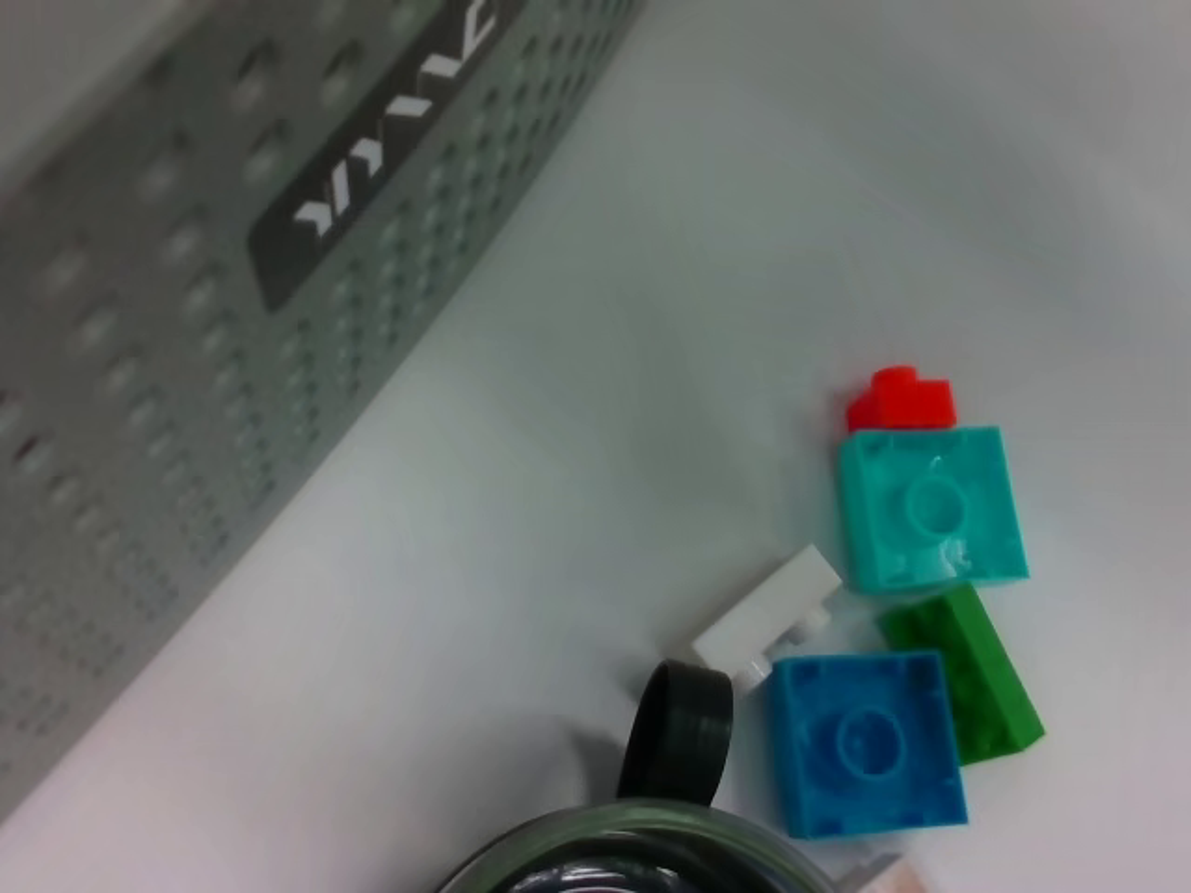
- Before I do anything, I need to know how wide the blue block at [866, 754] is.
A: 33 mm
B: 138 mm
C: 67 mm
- A: 33 mm
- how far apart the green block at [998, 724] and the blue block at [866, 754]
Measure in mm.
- 25 mm
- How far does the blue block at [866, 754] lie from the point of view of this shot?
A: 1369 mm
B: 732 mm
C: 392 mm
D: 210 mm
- D: 210 mm
